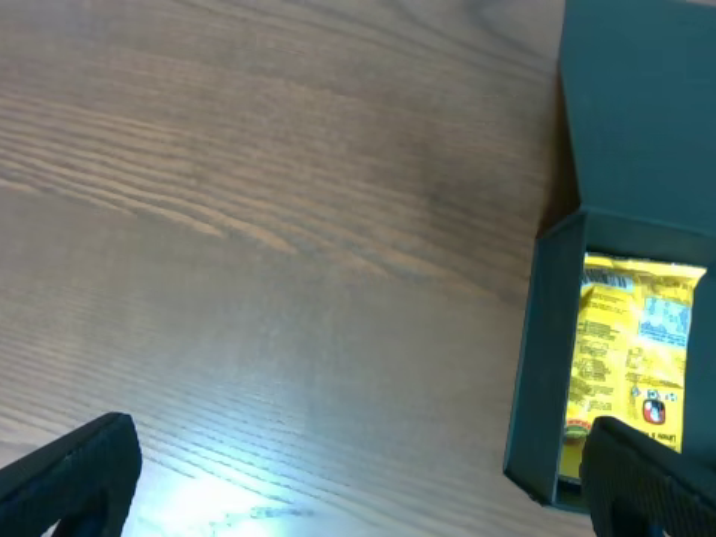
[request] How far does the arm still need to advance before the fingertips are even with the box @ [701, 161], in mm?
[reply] Something like 272 mm.
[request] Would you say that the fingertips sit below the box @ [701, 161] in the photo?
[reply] Yes.
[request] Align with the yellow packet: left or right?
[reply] Right for the yellow packet.
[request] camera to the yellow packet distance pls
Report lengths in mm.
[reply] About 332 mm from the camera.
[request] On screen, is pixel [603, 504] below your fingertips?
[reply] Yes.
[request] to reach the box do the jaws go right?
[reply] Yes.
